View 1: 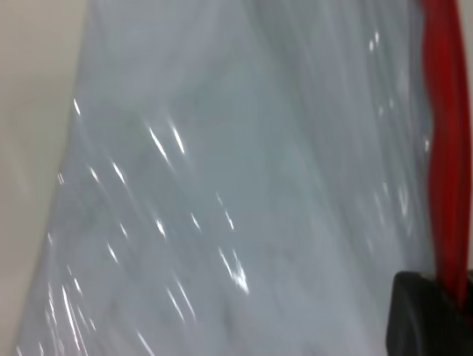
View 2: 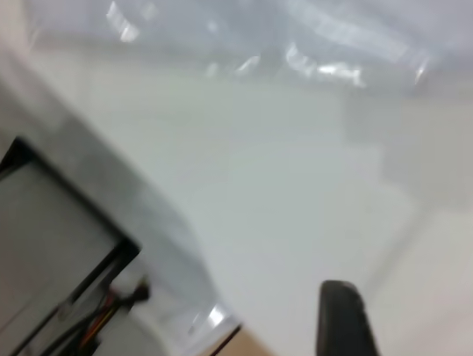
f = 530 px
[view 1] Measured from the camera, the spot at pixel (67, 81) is 276 mm away.
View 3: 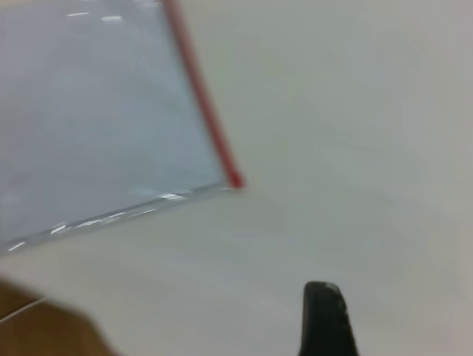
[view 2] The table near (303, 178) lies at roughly 214 mm from the camera.
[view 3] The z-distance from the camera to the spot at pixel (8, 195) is 515 mm.
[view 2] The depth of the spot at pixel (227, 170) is 225 mm.
